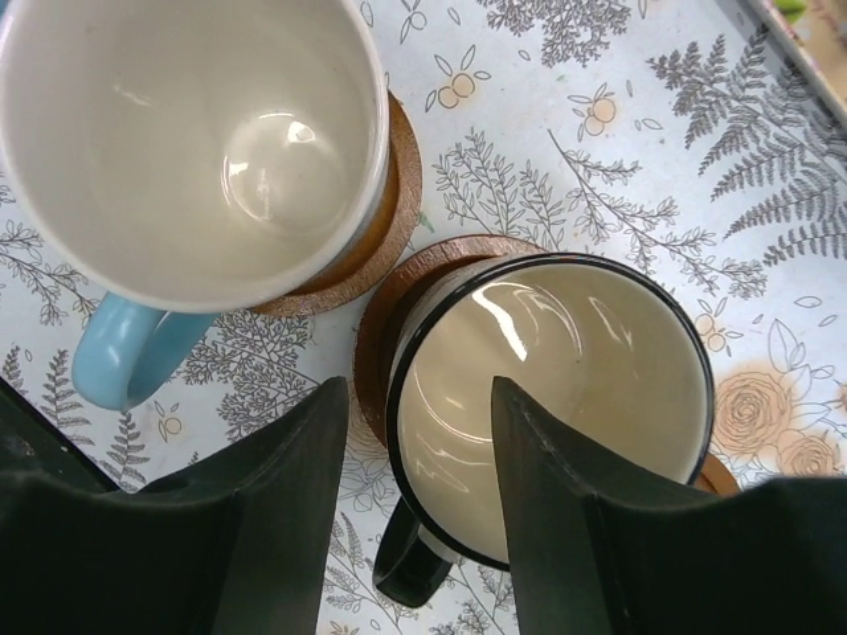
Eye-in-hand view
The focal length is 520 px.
Which of the image's two halves, left or right, should you print if you want the light blue cup out of the print? Answer: Right
Dragging the cream mug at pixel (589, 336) to the right in the image: toward the centre or away from the centre? Answer: Away from the centre
Sweeping across the image from its right edge, which of the light blue cup or the cream mug would the gripper draw level with first? Answer: The cream mug
If someone viewed this photo upside down, would the cream mug look lower than the light blue cup to them? Answer: No
